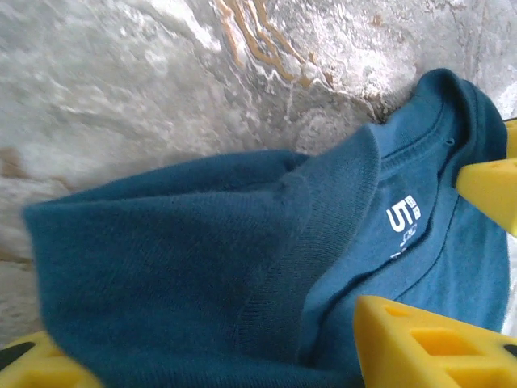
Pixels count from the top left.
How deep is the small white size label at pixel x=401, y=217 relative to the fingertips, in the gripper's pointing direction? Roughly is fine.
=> 2in
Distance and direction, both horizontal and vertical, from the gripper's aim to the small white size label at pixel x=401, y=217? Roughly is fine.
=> Right: 2in, up: 0in
